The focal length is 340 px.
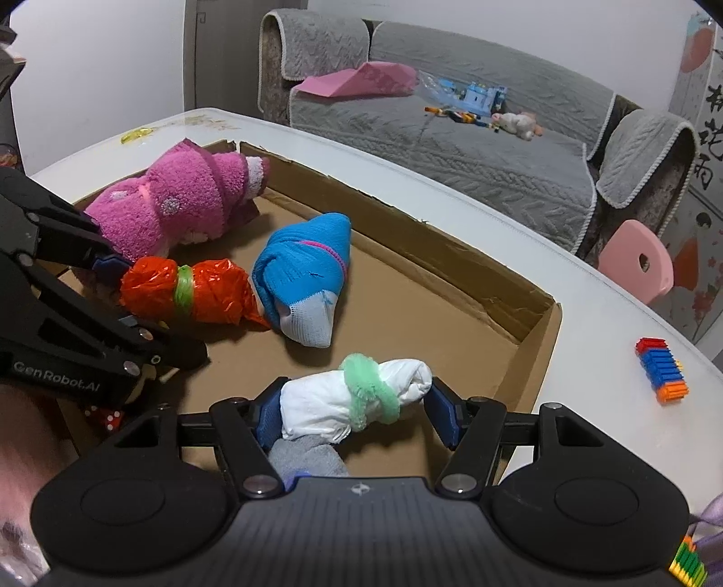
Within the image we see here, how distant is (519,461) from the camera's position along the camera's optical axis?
0.494 ft

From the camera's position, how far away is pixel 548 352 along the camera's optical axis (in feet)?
0.474

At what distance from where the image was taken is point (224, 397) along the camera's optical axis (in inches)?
6.20

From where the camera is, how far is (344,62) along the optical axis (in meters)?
1.221

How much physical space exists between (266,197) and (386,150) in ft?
2.829

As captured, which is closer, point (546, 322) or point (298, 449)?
point (298, 449)

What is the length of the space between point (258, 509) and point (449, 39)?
1.703 meters

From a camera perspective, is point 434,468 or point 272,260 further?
point 272,260

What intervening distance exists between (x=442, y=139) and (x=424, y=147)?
0.063m

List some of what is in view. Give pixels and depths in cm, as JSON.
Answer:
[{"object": "pink cushion", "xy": [362, 79], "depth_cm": 96.6}, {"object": "small plush", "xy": [517, 122], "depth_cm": 93.6}, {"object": "blue toy castle", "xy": [486, 97], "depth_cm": 108.8}, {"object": "grey sofa", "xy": [474, 136], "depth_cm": 91.0}]

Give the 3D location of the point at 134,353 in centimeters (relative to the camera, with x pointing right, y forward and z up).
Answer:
(-8.8, 10.9, -1.8)

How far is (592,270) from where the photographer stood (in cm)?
31.1

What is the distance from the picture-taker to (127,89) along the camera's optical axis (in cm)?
95.9

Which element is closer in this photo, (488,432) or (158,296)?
(488,432)

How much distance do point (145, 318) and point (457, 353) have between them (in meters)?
0.180

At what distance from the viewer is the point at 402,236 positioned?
23.2cm

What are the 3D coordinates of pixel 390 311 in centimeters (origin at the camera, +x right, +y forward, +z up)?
(1.9, 21.8, -0.2)

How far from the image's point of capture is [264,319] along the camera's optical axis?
191mm
